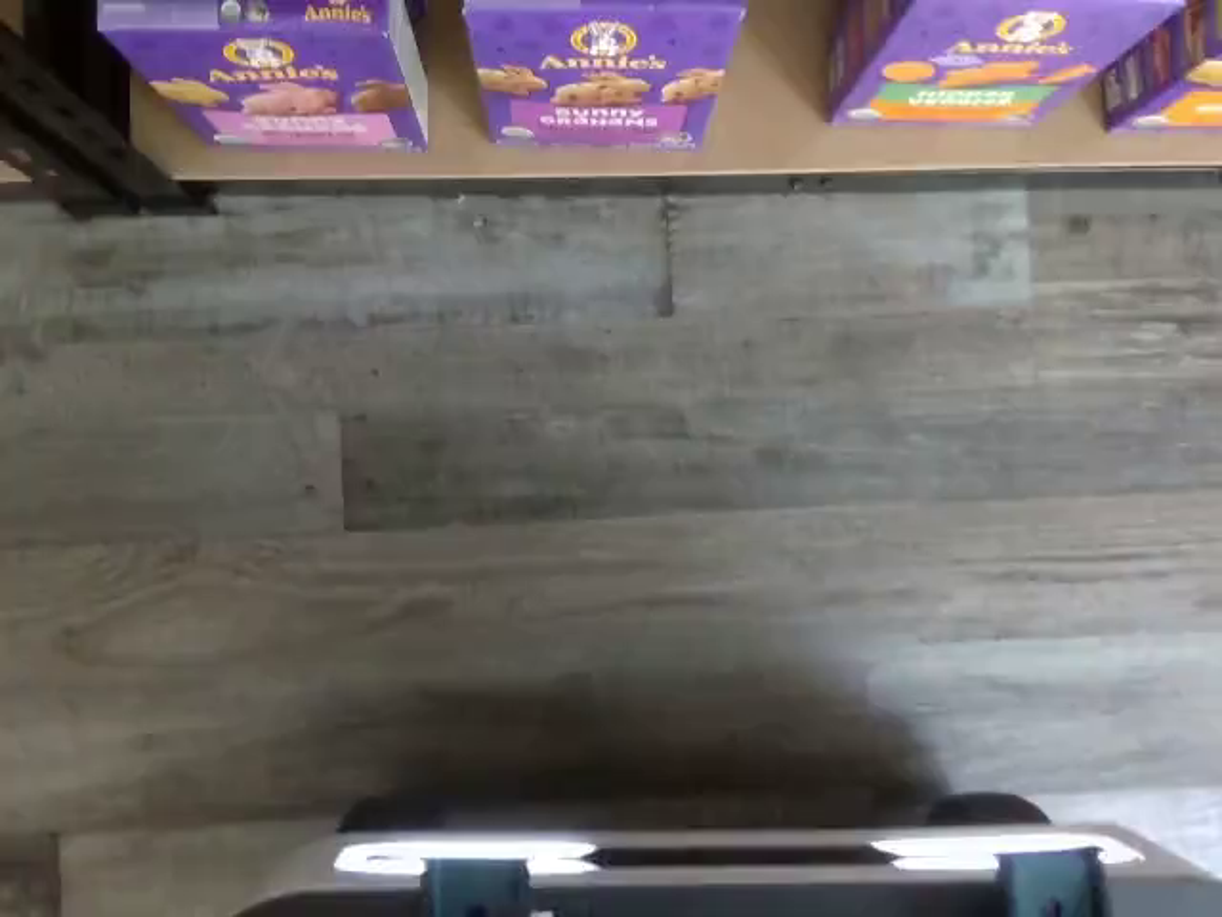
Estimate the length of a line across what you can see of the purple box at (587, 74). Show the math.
Real size ≈ 13.6 cm
Opposite edges: (478, 74), (724, 74)
Size in the image = 724 − 478 = 246 px
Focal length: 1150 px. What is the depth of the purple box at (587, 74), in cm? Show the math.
Depth = focal length × real size ÷ size in the image = 1150 × 13.6 ÷ 246 = 63.6 cm
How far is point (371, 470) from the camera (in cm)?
81.4
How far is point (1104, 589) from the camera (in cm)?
83.4
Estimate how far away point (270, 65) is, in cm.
59.9
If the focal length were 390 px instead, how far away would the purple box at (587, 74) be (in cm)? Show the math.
Depth = focal length × real size ÷ size in the image = 390 × 13.6 ÷ 246 = 21.6 cm
